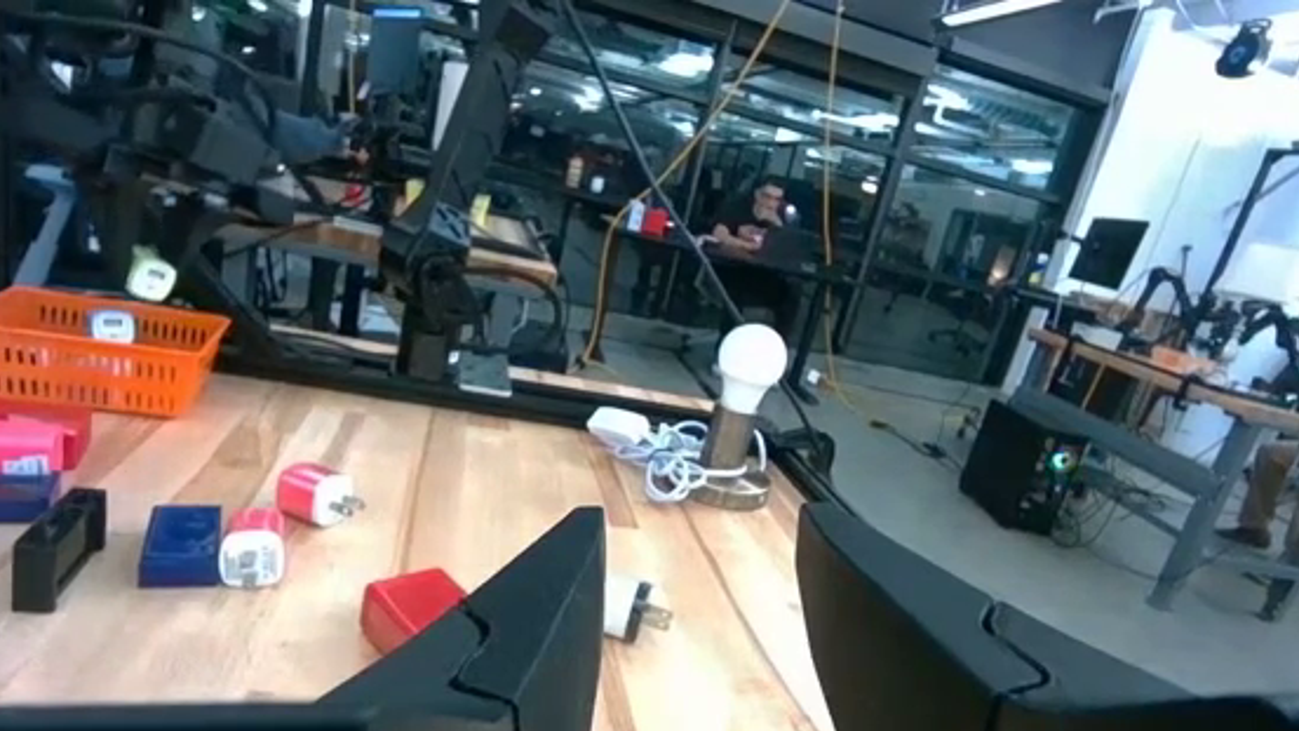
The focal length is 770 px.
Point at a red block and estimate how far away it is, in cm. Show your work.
Location: (412, 598)
Endpoints: (364, 629), (445, 572)
Size in the image = √((445 - 364)² + (629 - 572)²) = 99 px
Real size ≈ 4.9 cm
Depth = focal length · real size / size in the image = 770 · 4.9 / 99 = 38.1 cm
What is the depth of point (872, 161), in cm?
404.2
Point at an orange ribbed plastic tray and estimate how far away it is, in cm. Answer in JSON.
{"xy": [36, 360], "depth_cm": 53.8}
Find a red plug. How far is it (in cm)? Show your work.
Location: (313, 492)
Endpoints: (278, 482), (358, 509)
Size in the image = √((358 - 278)² + (509 - 482)²) = 84 px
Real size ≈ 5.2 cm
Depth = focal length · real size / size in the image = 770 · 5.2 / 84 = 47.7 cm
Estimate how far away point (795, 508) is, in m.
0.692
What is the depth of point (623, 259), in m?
4.062
